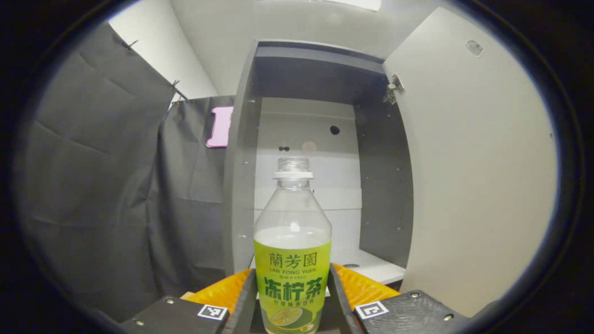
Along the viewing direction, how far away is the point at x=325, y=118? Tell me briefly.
About 644mm from the camera.
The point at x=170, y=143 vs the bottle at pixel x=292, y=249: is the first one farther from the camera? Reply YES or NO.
YES.
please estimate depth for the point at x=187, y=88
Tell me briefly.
Roughly 1741mm from the viewpoint.
